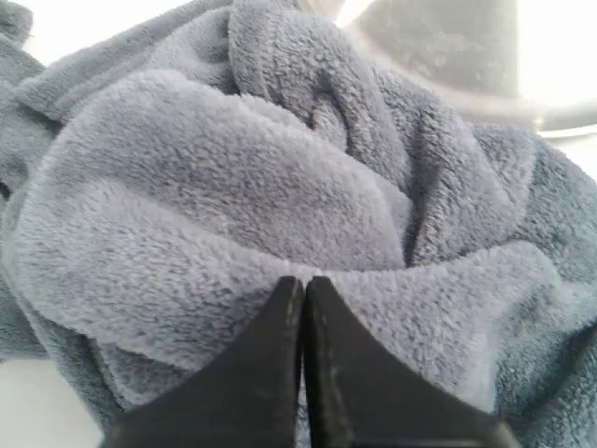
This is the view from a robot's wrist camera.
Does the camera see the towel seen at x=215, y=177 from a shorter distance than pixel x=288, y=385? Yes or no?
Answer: no
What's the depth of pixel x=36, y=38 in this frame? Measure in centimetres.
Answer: 27.7 centimetres
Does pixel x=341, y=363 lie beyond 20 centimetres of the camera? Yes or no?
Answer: no
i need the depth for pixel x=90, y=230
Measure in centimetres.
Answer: 15.6 centimetres
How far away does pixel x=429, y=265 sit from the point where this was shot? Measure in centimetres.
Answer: 16.8 centimetres
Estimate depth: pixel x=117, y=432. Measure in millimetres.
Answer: 52 millimetres
